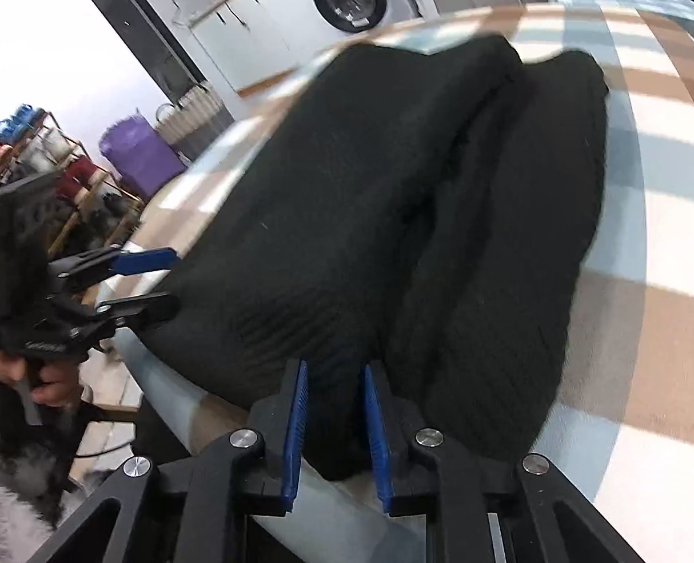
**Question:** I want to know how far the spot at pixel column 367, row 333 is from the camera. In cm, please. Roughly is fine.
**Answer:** 13 centimeters.

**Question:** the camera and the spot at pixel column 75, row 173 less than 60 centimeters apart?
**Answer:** Nope.

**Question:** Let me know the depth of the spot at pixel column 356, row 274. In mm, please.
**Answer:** 139 millimeters.

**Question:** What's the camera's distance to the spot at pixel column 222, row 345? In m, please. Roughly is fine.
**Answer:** 0.16 meters.

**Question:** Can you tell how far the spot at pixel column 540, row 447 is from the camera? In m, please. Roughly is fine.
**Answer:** 0.10 meters.

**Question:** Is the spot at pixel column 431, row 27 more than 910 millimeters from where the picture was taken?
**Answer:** Nope.

